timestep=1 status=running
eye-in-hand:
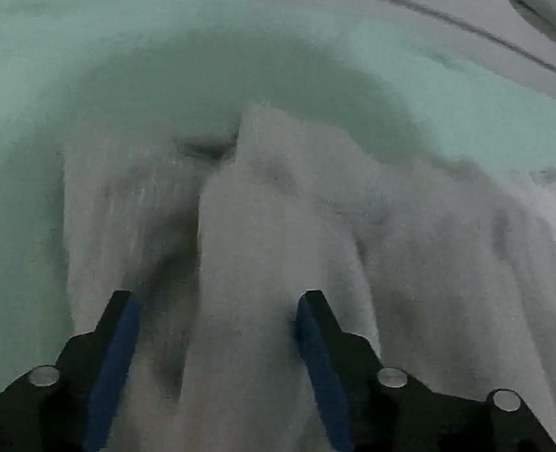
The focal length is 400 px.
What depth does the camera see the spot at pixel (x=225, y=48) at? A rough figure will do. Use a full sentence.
The camera depth at the spot at pixel (x=225, y=48) is 0.26 m.
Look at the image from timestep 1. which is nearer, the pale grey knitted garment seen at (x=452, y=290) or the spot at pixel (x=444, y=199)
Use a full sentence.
When the pale grey knitted garment seen at (x=452, y=290) and the spot at pixel (x=444, y=199) are compared by distance to the camera, the closer is the pale grey knitted garment seen at (x=452, y=290).
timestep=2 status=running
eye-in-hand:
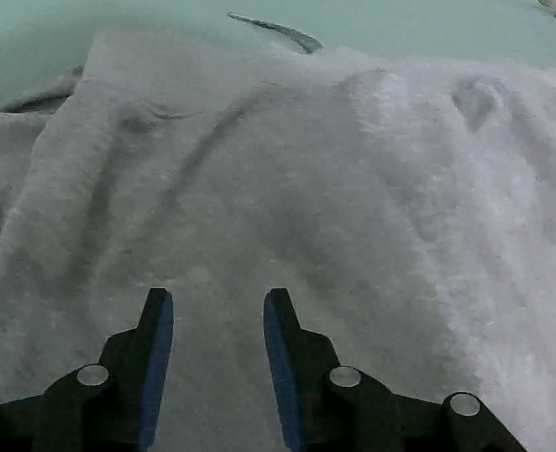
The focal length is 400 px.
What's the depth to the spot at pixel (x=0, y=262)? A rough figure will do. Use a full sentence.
The spot at pixel (x=0, y=262) has a depth from the camera of 0.14 m.
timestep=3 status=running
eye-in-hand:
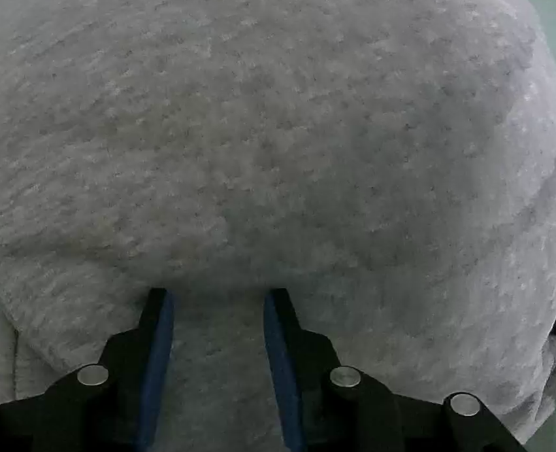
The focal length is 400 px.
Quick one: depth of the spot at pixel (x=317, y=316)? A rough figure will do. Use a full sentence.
The camera sees the spot at pixel (x=317, y=316) at a depth of 0.12 m.
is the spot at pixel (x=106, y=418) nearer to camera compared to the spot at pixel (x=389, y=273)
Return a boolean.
true
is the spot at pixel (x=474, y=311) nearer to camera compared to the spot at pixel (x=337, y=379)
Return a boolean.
false
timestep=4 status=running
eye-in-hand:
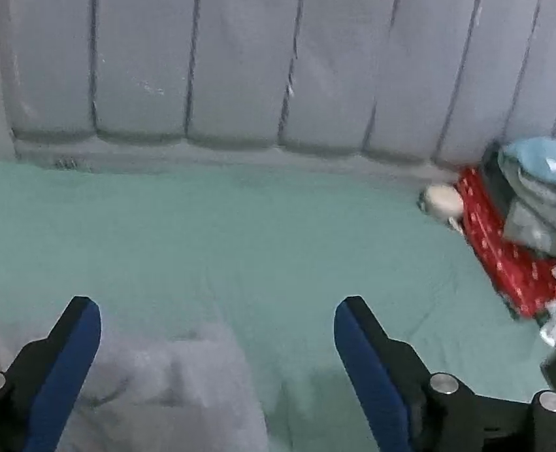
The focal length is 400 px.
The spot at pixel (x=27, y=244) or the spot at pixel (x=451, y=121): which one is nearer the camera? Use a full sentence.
For the spot at pixel (x=27, y=244) versus the spot at pixel (x=451, y=121), closer to the camera is the spot at pixel (x=27, y=244).
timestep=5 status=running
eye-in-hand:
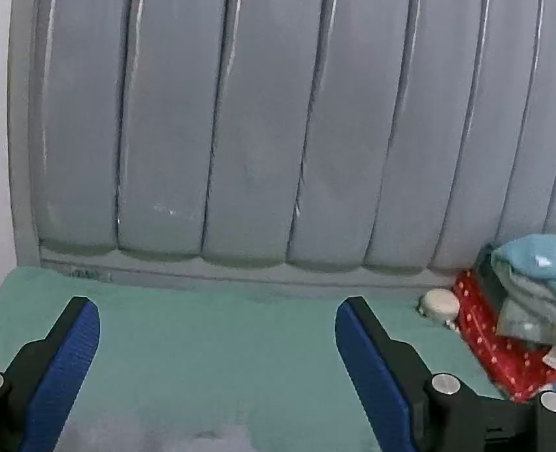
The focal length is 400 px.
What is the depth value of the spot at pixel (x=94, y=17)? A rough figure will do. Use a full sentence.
The depth of the spot at pixel (x=94, y=17) is 0.58 m.
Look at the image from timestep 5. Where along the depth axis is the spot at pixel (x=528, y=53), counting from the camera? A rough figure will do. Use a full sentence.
Seen from the camera, the spot at pixel (x=528, y=53) lies at a depth of 0.72 m.
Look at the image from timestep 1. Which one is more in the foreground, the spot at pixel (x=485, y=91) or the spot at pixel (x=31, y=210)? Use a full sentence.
Comparing the spot at pixel (x=485, y=91) and the spot at pixel (x=31, y=210), the smaller distance from the camera belongs to the spot at pixel (x=31, y=210).
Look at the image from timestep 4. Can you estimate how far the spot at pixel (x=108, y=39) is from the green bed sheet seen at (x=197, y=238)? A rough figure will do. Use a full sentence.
The real-world distance between the green bed sheet seen at (x=197, y=238) and the spot at pixel (x=108, y=39) is approximately 0.36 m.
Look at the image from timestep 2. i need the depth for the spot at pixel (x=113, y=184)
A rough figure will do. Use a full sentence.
Along the camera's viewing axis, the spot at pixel (x=113, y=184) is 0.16 m out.
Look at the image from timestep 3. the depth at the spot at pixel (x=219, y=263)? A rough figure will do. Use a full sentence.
The camera sees the spot at pixel (x=219, y=263) at a depth of 0.11 m.
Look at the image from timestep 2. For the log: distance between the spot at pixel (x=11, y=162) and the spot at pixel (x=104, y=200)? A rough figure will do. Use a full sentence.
Measured in 3D, the distance from the spot at pixel (x=11, y=162) to the spot at pixel (x=104, y=200) is 0.08 m.
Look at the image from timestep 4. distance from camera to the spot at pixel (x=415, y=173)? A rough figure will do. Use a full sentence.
Measured from the camera, the spot at pixel (x=415, y=173) is 0.85 m away.
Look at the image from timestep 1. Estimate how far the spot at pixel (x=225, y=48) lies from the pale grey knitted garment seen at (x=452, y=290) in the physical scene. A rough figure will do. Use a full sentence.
The straight-line distance between the pale grey knitted garment seen at (x=452, y=290) and the spot at pixel (x=225, y=48) is 0.21 m.
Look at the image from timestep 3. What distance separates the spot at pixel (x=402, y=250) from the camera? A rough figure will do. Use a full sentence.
From the lens, the spot at pixel (x=402, y=250) is about 0.12 m away.
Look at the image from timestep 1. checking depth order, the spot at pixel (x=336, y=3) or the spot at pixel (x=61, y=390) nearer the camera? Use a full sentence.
Of the spot at pixel (x=336, y=3) and the spot at pixel (x=61, y=390), the lower depth value goes to the spot at pixel (x=61, y=390).
